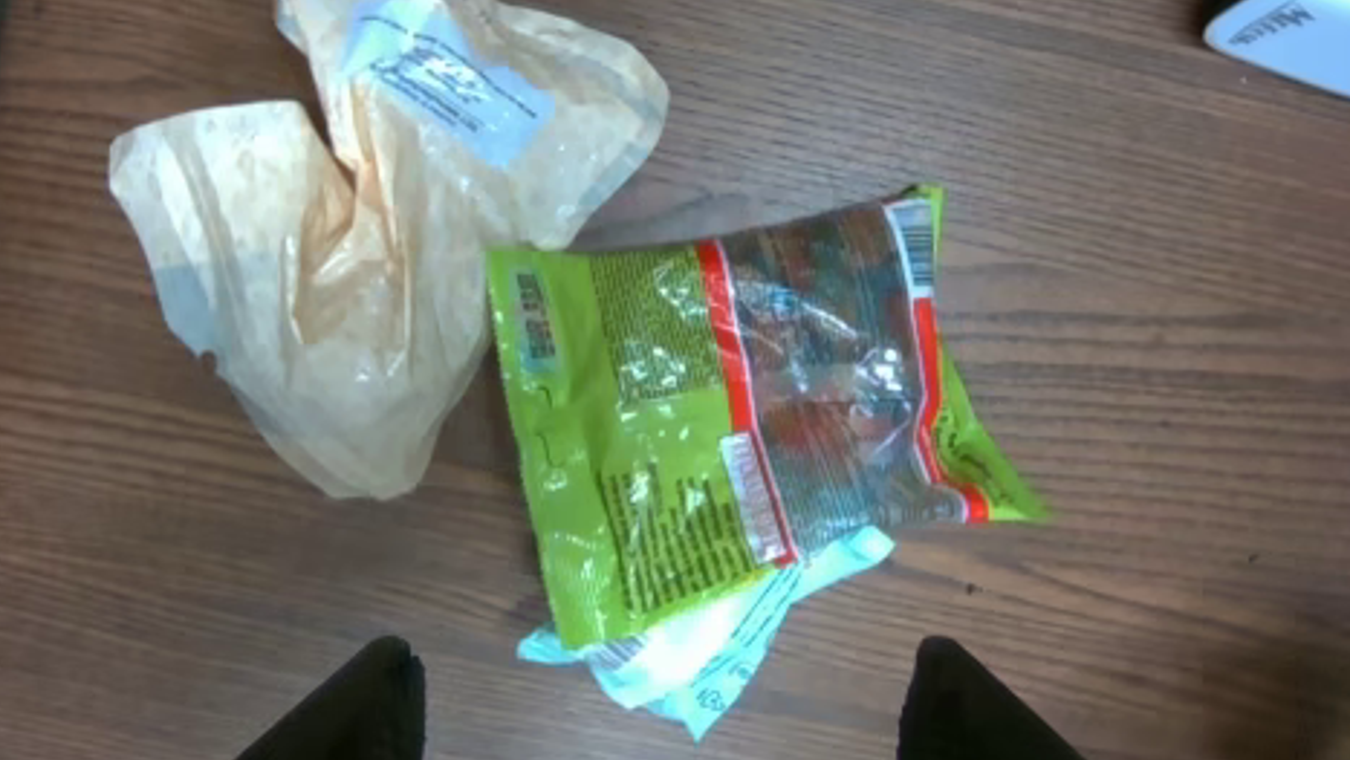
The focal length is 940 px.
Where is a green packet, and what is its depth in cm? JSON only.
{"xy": [747, 423], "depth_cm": 33.8}
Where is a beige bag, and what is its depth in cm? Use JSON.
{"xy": [495, 108], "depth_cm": 31.3}
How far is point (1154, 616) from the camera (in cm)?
39.1
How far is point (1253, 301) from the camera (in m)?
0.382
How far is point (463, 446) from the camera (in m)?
0.371
